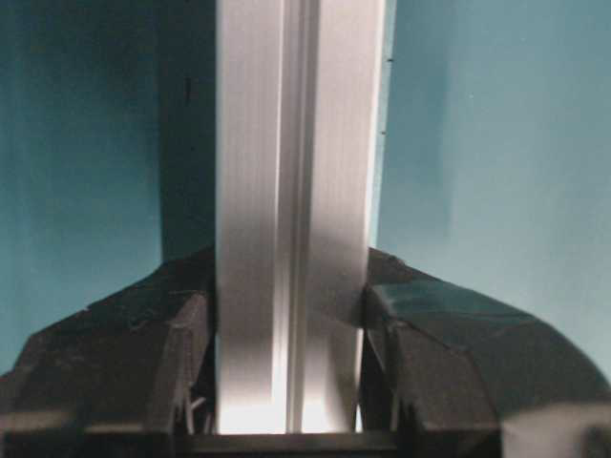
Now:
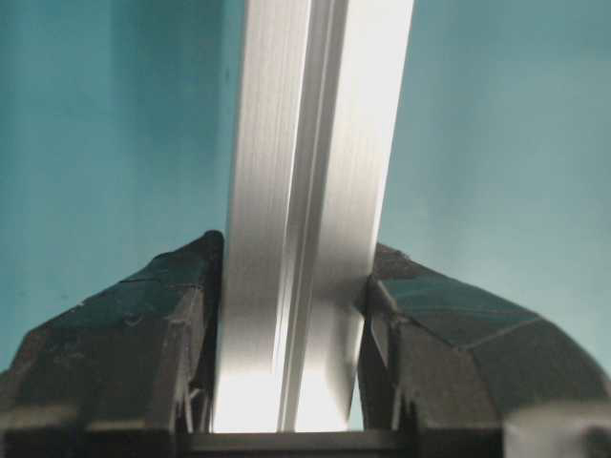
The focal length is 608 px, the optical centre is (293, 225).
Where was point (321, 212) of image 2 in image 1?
moved
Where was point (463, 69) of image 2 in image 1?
[568, 147]
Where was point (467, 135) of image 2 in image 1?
[581, 249]
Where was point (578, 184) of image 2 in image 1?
out of view
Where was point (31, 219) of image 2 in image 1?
out of view
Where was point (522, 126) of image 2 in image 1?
out of view
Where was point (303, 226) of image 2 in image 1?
moved
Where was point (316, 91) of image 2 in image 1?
moved
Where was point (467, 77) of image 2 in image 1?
[575, 160]
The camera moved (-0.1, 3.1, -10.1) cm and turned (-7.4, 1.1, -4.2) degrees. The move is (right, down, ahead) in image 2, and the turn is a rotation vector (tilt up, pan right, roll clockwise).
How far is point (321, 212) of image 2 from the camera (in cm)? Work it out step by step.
Same point in image 1: it moved, so can't triangulate
Depth ≈ 11.4 cm
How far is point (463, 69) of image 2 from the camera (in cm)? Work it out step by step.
Same point in image 1: (568, 147)
Lens distortion: small
Corrected for the turn = (568, 147) rotated by (7.4, -1.1, 4.2) degrees = (568, 87)
Shift in x = 568 − 463 = 105 px
Pixels from centre = 568 − 293 = 275 px
Depth = (focal length × move right − pixels from centre × move ahead) ÷ shift = (608 × (-0.1) − 275 × (-10.1)) ÷ 105 = (-60.8 − (-2777.5)) ÷ 105 = 2716.7 ÷ 105 = 25.9 cm
